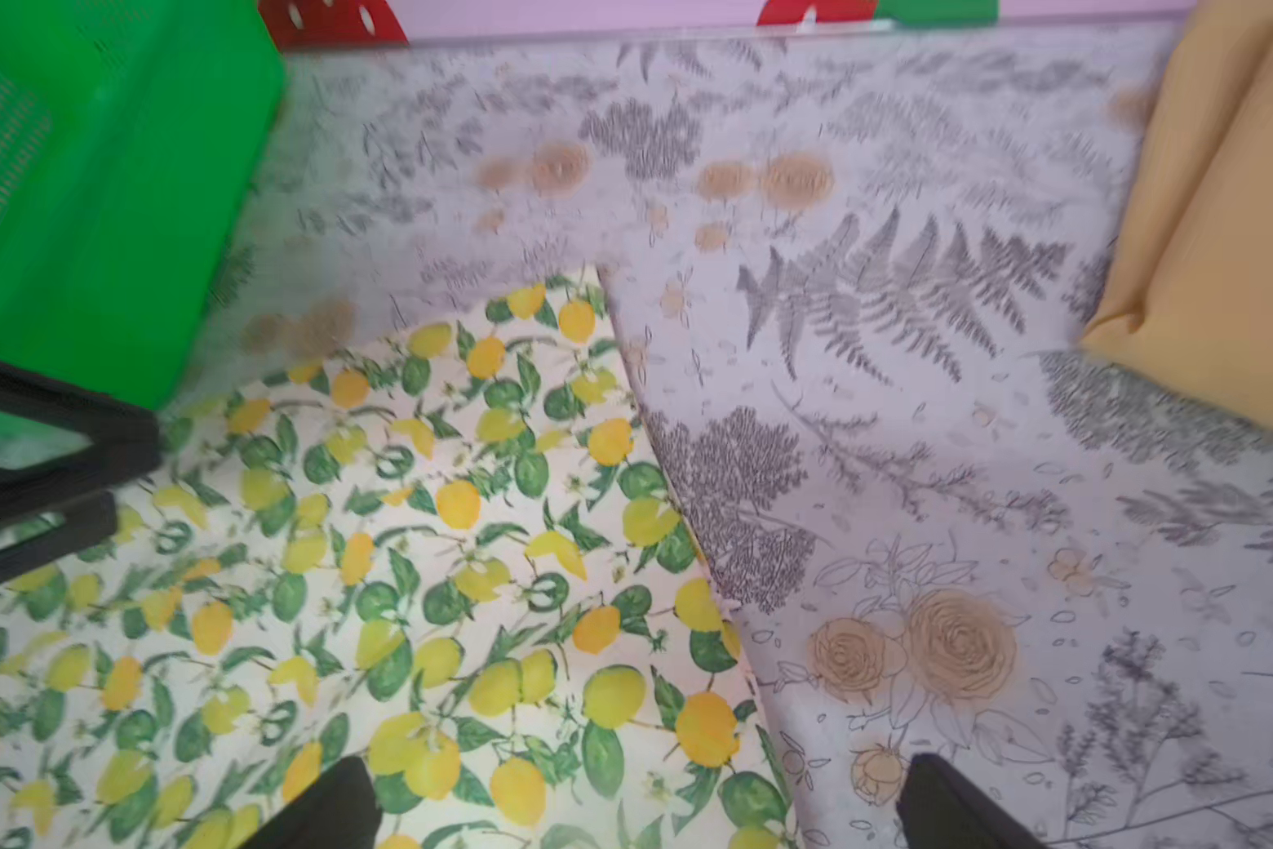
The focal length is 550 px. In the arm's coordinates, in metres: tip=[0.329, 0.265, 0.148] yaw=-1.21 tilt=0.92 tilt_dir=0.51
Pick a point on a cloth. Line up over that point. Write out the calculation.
Cloth: pixel (1266, 304)
Going straight down, the gripper lands at: (702, 778)
Offset right in the picture ≈ 0.226 m
Offset up in the picture ≈ 0.156 m
Picture right, in the arm's axes = (cos(yaw), sin(yaw)) = (cos(-1.21), sin(-1.21)) = (0.353, -0.936)
Picture up, in the arm's axes = (-sin(yaw), cos(yaw)) = (0.936, 0.353)
Move = offset right · picture right + offset up · picture up = 0.226 · (0.353, -0.936) + 0.156 · (0.936, 0.353) = (0.226, -0.156) m
Target = tip + move = (0.329, 0.265) + (0.226, -0.156) = (0.555, 0.109) m
Length of the move = √(0.226² + (-0.156)²) = 0.275 m
Lined up already (within 0.02 m)? 0.275 ≥ 0.02, so no
